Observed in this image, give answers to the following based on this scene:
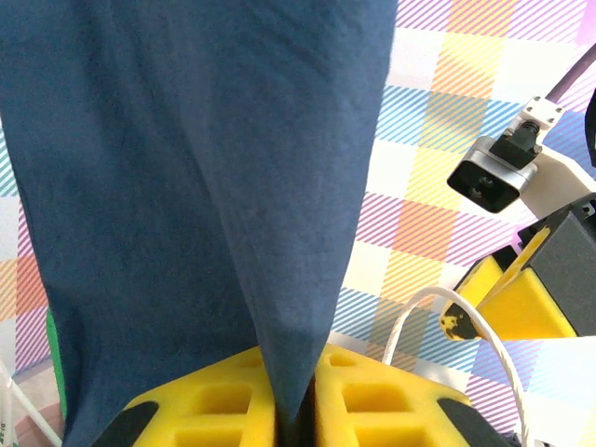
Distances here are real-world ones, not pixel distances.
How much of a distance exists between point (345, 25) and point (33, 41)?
0.317ft

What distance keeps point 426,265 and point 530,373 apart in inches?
9.36

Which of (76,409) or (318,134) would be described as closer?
(318,134)

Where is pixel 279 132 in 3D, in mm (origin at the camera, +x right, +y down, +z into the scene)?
(-2, -16, 62)

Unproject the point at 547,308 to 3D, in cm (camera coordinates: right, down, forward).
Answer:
(11.4, 3.8, 16.3)

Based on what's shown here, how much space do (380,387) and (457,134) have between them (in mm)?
587

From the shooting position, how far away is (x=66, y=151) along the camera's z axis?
0.110 meters

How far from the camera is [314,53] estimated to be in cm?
6.0

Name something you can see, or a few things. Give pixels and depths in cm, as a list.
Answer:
- blue cloth (187, 186): 9.7 cm

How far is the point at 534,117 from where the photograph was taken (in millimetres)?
221

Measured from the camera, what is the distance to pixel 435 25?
0.562 m

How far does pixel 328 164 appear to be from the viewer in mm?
63

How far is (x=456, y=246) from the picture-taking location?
0.598 meters

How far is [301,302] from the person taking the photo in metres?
0.064

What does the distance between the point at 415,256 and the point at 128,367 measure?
56.7cm

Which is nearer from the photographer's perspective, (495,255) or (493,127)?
(495,255)

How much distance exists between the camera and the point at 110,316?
11.6cm

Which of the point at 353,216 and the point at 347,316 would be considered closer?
the point at 353,216
